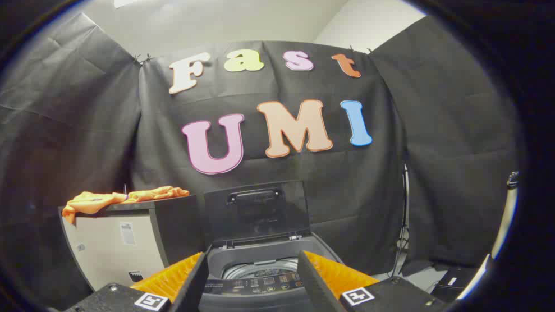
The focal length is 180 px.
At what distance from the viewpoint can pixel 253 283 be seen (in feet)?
1.014

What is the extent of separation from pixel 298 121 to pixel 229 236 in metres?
0.687

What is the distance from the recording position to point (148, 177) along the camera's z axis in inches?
30.05

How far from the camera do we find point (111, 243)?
247 millimetres

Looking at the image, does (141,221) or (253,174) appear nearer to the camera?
(141,221)

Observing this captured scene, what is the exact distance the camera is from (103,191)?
0.497m

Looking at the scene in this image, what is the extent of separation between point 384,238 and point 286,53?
1471 millimetres

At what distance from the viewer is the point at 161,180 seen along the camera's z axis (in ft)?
2.534

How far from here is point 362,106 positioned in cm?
102.6

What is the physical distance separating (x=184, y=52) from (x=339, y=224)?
1579 millimetres

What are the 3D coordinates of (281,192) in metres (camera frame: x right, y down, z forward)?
(0.017, 0.144, 0.630)

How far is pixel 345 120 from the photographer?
0.978 m

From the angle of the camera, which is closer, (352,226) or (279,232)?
(279,232)

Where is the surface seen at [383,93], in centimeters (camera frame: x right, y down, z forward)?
(78.0, -54.7, 110.4)

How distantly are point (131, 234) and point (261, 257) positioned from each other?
42.5 cm

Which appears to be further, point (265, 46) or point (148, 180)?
point (265, 46)

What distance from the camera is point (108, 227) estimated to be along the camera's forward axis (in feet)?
0.836

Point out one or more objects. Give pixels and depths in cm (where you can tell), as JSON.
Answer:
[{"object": "washing machine", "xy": [258, 302], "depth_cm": 25.9}, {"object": "orange clothes", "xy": [123, 198]}, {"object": "cabinet", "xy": [115, 246], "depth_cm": 24.8}]
